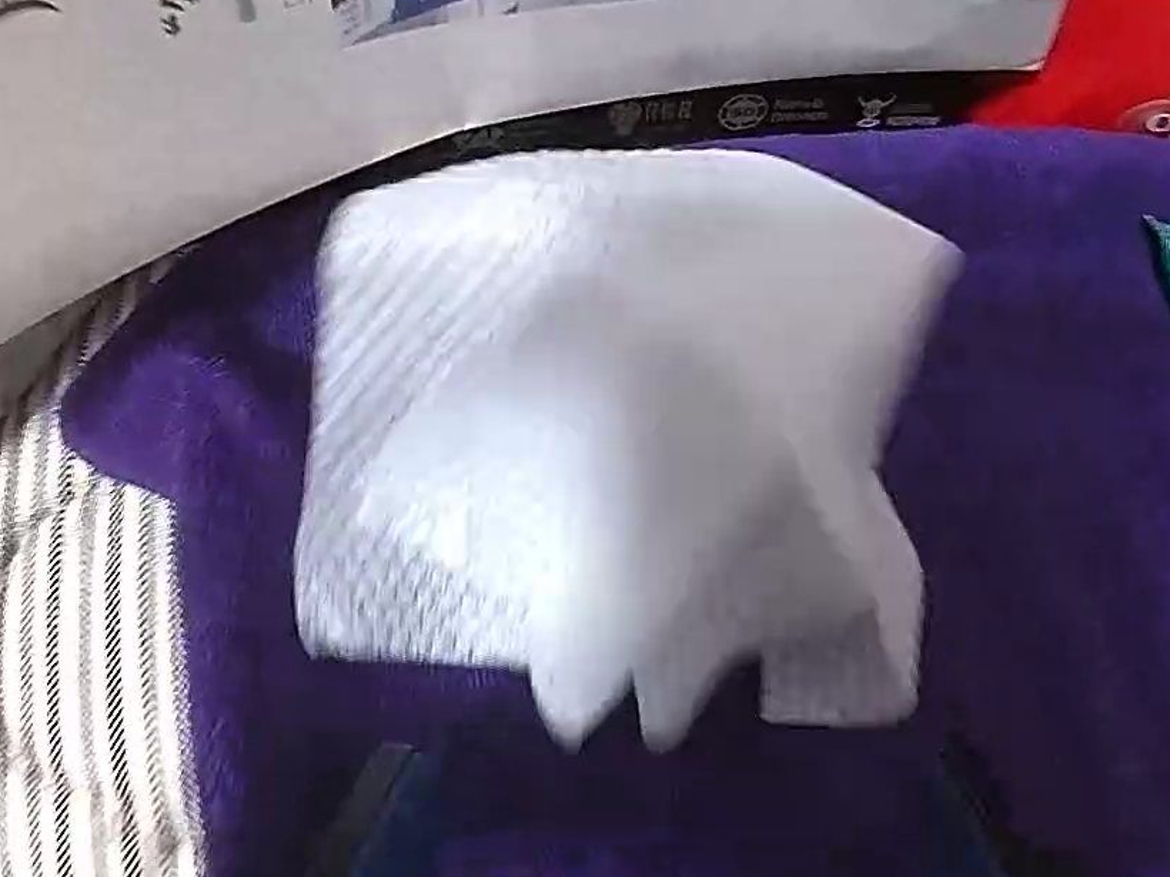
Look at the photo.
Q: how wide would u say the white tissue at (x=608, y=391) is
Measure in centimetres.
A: To fit around the white tissue at (x=608, y=391), the fingers should spread 9.4 cm.
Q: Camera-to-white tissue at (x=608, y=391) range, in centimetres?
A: The distance between the camera and the white tissue at (x=608, y=391) comes out to 13.2 cm.
